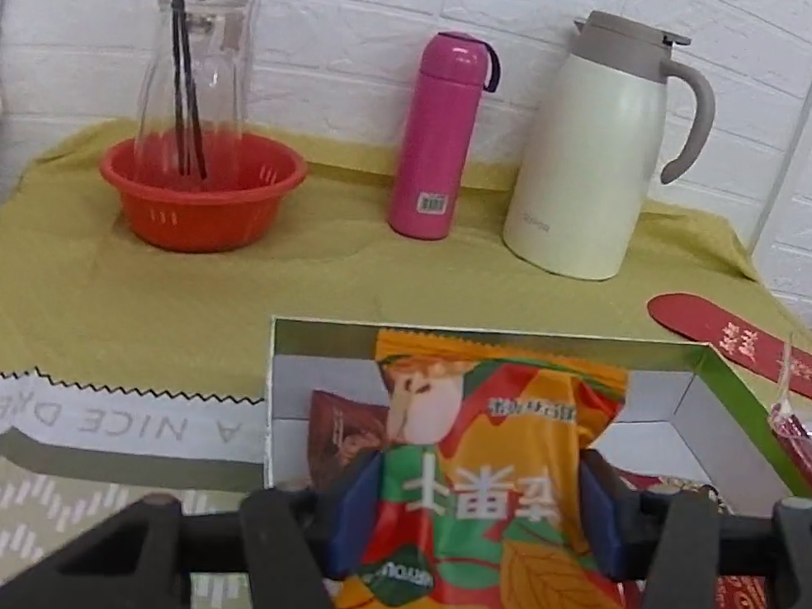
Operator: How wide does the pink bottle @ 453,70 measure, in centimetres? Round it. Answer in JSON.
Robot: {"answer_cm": 6}
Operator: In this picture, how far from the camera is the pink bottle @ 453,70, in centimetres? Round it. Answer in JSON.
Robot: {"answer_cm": 52}
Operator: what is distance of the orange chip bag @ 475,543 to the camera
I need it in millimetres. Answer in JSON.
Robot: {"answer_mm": 129}
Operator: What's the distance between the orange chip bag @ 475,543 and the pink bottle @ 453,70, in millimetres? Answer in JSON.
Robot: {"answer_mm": 477}
